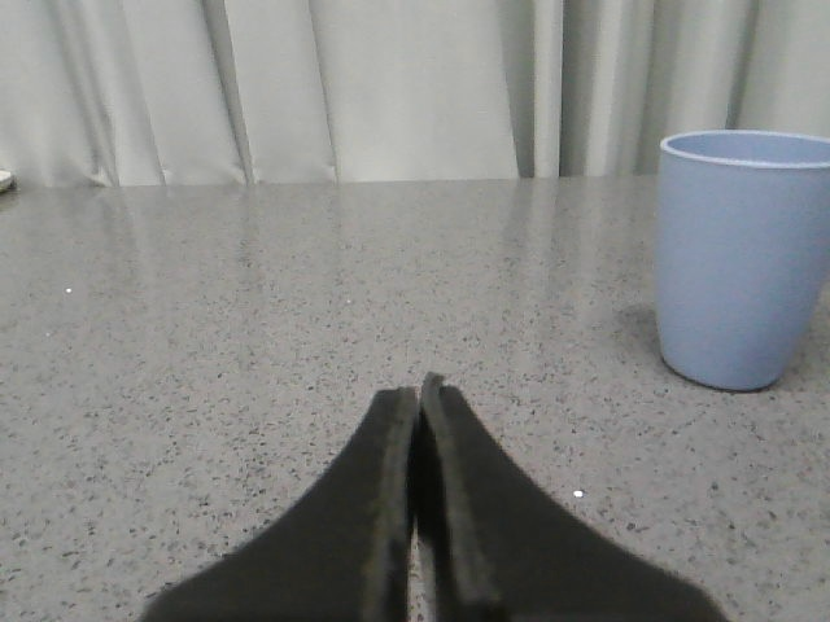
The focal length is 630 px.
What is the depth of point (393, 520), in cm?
7.2
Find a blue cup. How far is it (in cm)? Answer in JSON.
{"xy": [742, 253], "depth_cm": 26.0}
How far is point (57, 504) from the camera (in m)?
0.230
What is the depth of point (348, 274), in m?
0.435
